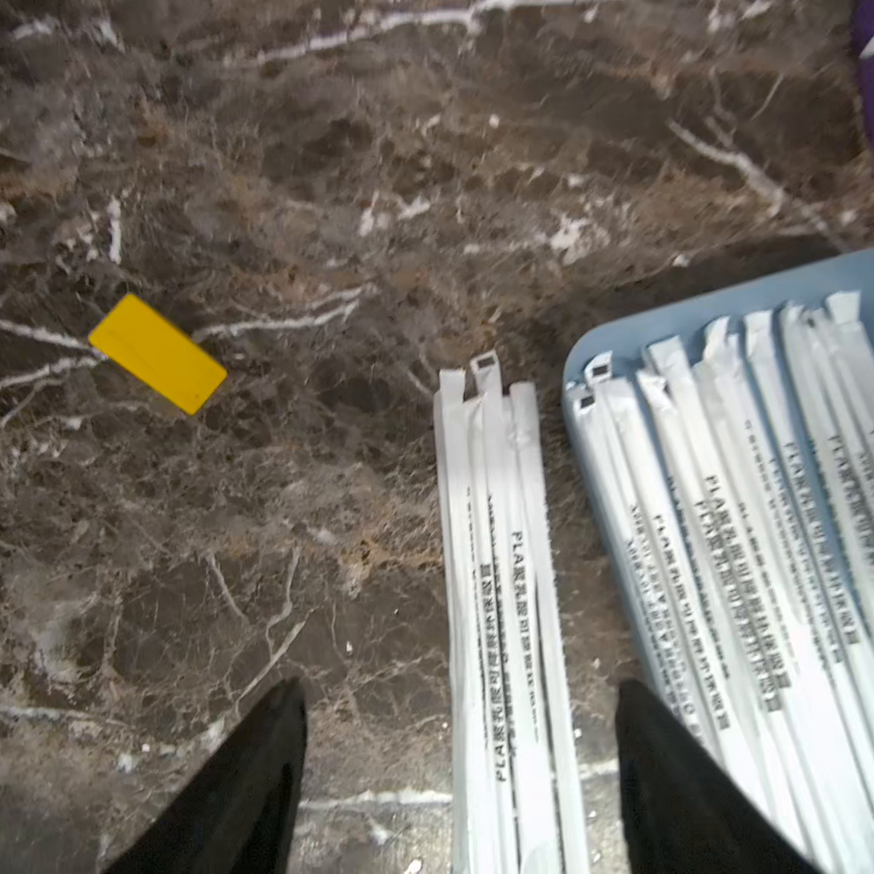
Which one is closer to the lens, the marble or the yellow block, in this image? The yellow block
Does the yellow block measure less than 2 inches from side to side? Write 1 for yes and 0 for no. 1
